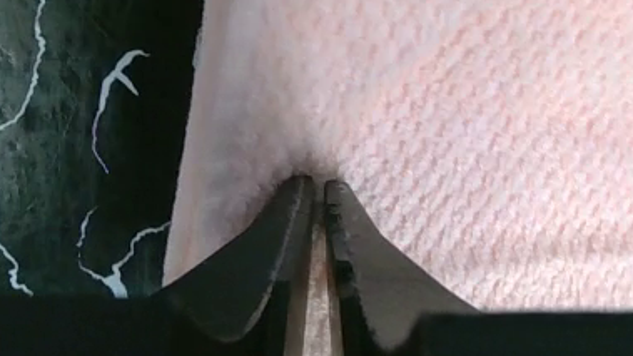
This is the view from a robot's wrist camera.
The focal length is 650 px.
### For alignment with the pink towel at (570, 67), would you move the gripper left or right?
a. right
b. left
a

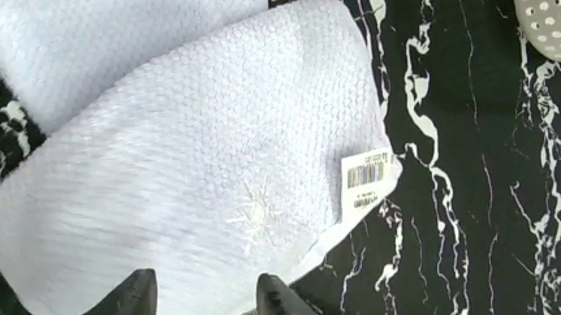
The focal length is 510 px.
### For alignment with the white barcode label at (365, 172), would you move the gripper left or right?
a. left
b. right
b

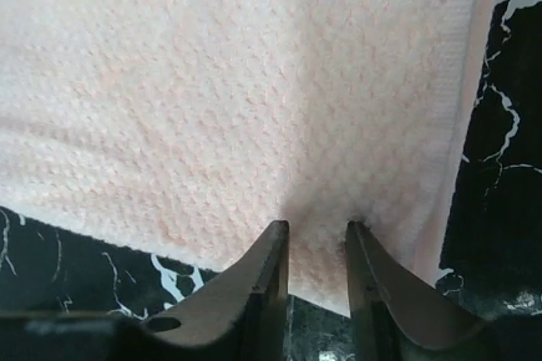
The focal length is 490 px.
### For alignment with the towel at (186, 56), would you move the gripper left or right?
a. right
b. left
b

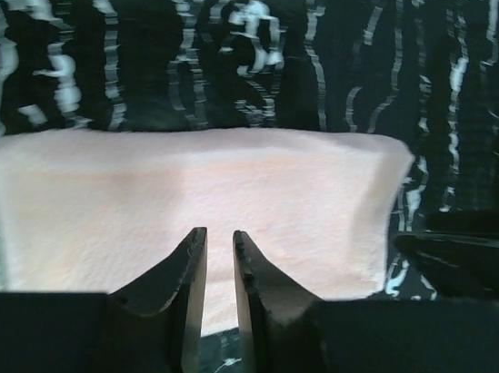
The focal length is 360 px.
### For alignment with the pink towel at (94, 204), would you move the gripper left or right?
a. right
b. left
b

